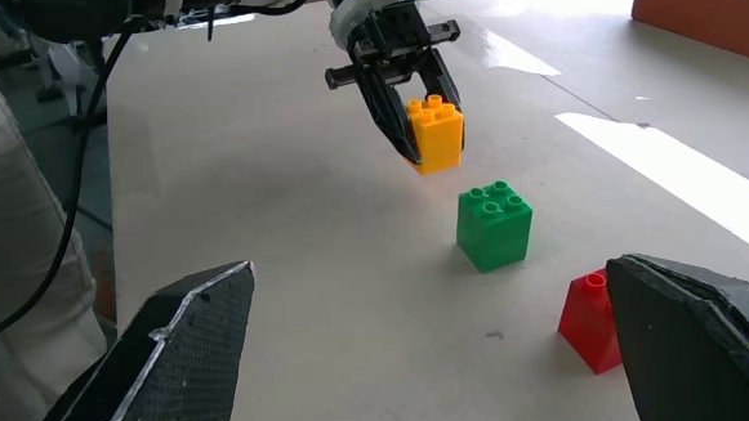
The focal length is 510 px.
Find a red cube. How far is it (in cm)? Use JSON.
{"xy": [585, 325], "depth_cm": 22.8}
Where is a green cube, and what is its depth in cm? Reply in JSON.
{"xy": [494, 218], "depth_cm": 26.6}
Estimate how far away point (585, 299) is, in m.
0.222
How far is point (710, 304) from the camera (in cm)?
7.2
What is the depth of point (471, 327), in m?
0.252
